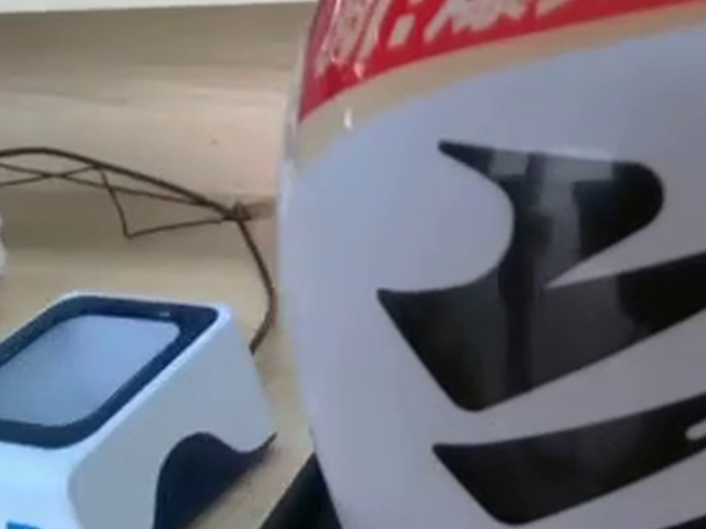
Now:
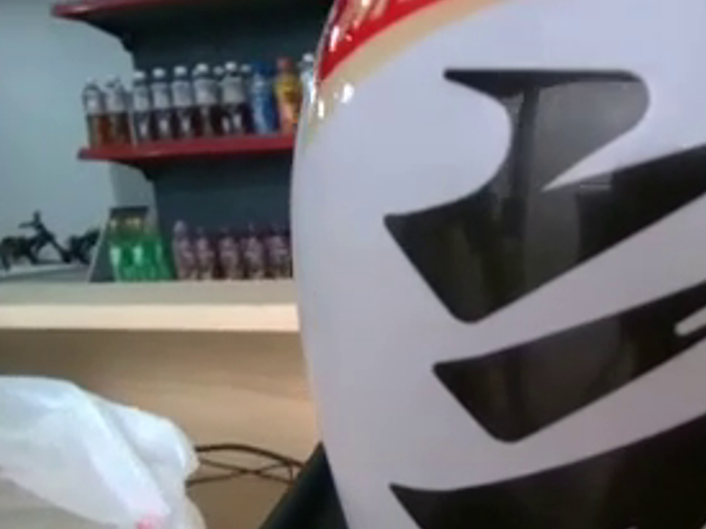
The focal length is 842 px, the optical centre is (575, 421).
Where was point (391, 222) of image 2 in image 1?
moved
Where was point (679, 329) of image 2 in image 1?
moved
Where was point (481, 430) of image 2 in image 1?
moved
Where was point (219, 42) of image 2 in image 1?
out of view
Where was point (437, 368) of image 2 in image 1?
moved
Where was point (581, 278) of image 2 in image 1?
moved
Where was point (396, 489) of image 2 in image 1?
on the gripper
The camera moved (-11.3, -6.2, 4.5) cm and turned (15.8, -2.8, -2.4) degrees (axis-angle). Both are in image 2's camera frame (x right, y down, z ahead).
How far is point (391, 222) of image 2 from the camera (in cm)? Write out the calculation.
In image 1: it moved, so can't triangulate
Depth by eye ≈ 6.4 cm
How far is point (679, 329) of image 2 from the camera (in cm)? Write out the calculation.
In image 1: it moved, so can't triangulate
Depth by eye ≈ 6.1 cm
